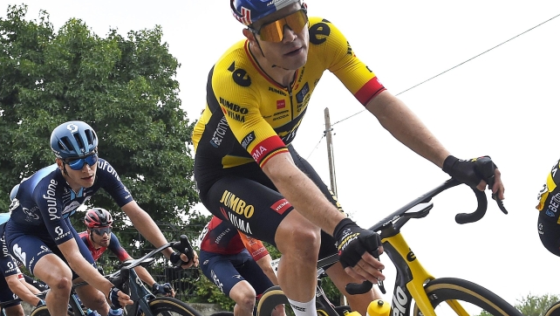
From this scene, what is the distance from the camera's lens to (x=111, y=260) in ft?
60.6

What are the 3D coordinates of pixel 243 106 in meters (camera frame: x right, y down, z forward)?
(-0.18, -0.26, 4.08)

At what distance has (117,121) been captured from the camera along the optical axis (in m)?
25.8

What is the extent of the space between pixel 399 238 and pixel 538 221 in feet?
11.6

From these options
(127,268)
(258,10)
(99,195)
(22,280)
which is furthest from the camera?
(99,195)

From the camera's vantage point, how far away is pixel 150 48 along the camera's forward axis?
29.0 meters

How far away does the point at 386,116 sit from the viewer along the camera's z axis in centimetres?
428

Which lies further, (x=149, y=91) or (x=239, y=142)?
(x=149, y=91)

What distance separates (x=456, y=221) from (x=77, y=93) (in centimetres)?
2348

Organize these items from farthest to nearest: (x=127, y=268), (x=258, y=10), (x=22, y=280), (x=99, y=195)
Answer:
1. (x=99, y=195)
2. (x=22, y=280)
3. (x=127, y=268)
4. (x=258, y=10)

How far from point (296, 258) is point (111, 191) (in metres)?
3.50

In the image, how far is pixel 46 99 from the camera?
26.0 m

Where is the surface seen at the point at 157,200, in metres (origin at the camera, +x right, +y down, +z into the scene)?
(-3.75, 1.30, 25.16)

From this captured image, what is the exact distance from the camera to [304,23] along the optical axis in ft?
13.3

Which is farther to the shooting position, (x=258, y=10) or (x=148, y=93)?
(x=148, y=93)

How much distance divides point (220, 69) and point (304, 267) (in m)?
1.13

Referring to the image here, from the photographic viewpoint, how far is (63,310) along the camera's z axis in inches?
273

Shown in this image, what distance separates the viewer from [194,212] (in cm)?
2659

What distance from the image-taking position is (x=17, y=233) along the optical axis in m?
7.62

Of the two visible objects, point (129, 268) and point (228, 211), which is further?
point (129, 268)

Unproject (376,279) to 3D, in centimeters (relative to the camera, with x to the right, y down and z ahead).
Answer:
(38, 49, 322)

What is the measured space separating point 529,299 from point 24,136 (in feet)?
72.0

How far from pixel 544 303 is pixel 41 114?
2163 centimetres
